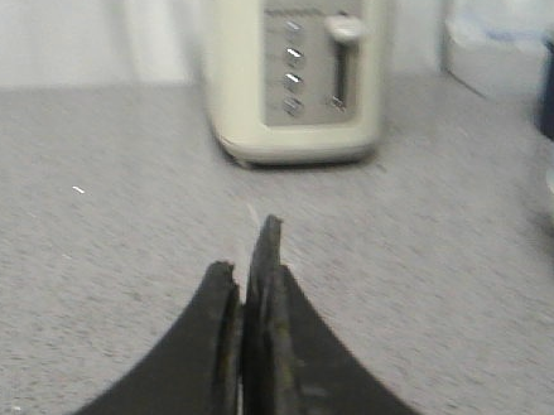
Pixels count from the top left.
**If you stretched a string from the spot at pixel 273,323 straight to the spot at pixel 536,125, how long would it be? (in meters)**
0.627 m

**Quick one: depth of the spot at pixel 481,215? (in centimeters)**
48.6 cm

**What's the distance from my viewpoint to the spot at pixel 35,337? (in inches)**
14.1 in

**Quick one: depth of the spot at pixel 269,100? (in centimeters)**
50.6 cm

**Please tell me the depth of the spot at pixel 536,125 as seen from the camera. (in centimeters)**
65.4 cm

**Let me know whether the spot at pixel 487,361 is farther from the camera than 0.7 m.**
No

